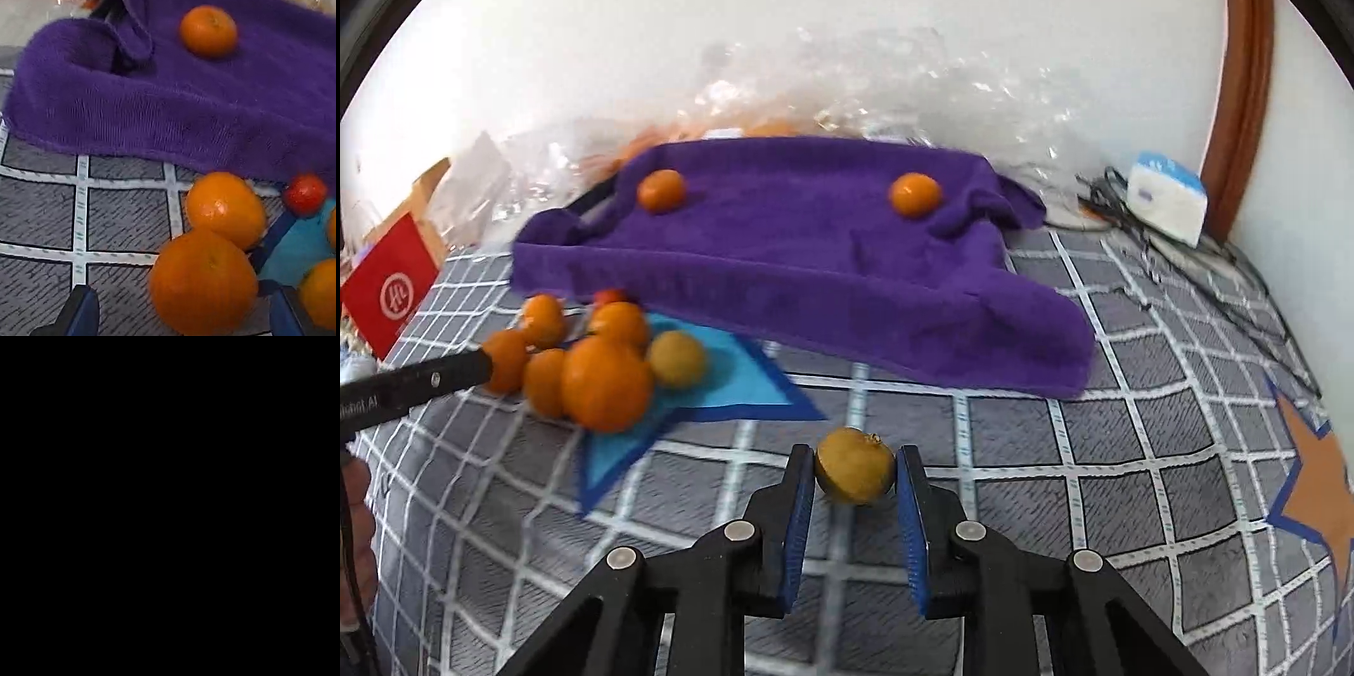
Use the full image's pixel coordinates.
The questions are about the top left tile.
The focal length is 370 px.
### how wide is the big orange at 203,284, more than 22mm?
Yes

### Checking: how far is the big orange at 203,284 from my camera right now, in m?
About 0.12m

